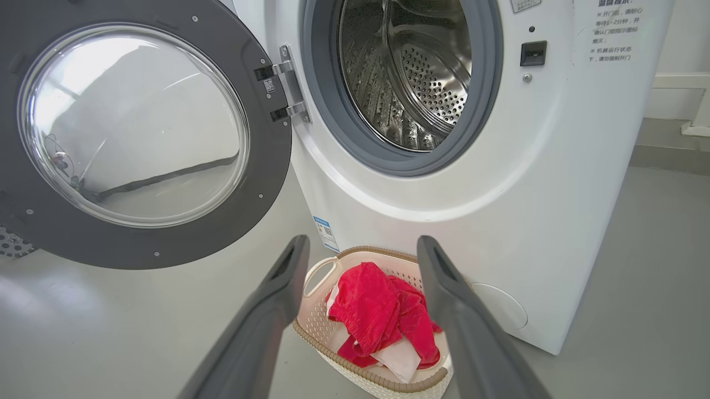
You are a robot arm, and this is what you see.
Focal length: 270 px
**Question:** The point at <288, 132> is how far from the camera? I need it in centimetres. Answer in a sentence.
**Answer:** The point at <288, 132> lies at roughly 53.6 centimetres from the camera.

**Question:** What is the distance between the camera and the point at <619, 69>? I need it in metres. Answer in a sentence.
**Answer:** The point at <619, 69> appears at a camera distance of 0.208 metres.

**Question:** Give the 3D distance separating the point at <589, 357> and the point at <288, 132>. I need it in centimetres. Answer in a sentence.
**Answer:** distance from the point at <589, 357> to the point at <288, 132> is roughly 64.9 centimetres

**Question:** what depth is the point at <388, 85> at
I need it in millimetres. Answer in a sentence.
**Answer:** From the viewpoint of this photo, the point at <388, 85> is 672 millimetres away.

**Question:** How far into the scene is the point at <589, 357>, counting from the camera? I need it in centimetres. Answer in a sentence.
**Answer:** The point at <589, 357> sits 41.8 centimetres from the camera.

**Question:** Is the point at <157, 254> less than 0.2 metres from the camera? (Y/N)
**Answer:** N

